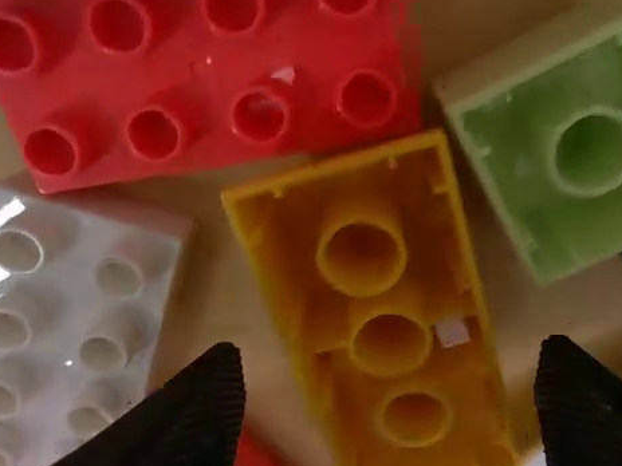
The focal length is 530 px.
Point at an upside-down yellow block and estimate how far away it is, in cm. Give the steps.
Pixel: (406, 340)
Edges: (290, 349), (483, 298)
Size in the image = sqrt((483 - 290)**2 + (349 - 298)**2) = 200 px
True size ~ 3.2 cm
Distance from the camera = focal length * true size / size in the image = 530 * 3.2 / 200 = 8.5 cm
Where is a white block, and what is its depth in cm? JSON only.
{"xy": [63, 320], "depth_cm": 9.5}
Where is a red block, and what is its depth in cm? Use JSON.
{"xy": [205, 55], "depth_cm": 7.8}
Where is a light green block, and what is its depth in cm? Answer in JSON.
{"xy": [595, 139], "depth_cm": 7.9}
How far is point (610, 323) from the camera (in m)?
0.110
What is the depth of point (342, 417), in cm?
9.4
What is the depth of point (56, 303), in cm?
9.3
